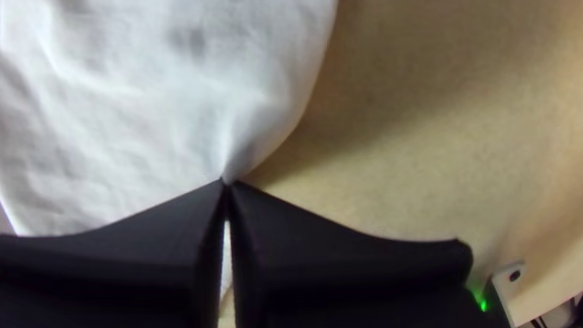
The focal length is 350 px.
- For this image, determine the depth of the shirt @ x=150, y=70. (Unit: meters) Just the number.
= 0.086
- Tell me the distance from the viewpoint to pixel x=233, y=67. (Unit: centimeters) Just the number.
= 8.7
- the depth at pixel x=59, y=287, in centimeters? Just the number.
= 3.6
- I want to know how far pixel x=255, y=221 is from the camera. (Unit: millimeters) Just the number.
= 69
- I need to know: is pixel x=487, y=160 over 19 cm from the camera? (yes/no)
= no
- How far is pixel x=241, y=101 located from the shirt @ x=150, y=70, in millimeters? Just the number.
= 27
